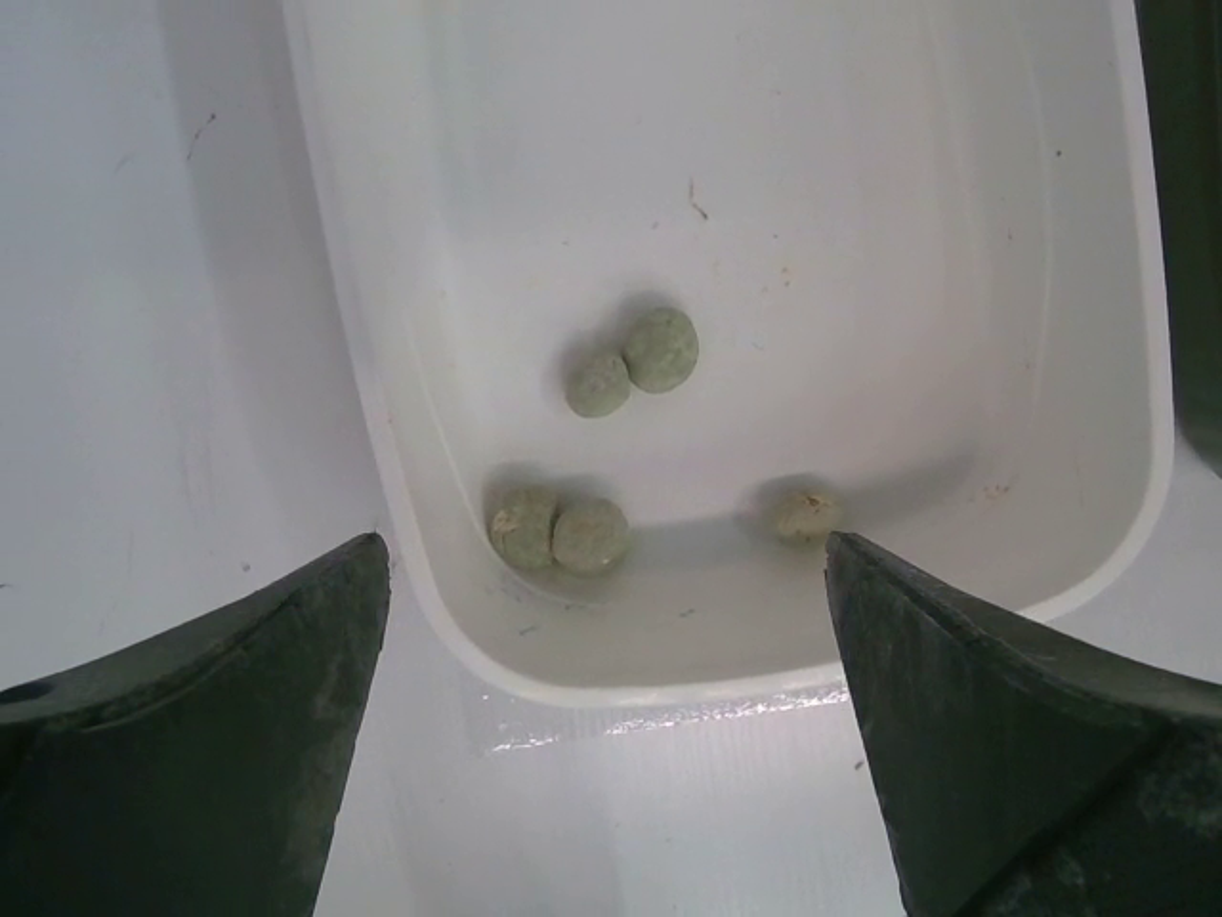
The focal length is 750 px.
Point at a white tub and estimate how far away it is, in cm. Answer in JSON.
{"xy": [888, 199], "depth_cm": 32.4}
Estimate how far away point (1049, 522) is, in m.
0.295
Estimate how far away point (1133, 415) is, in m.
0.265
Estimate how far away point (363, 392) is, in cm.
25.0
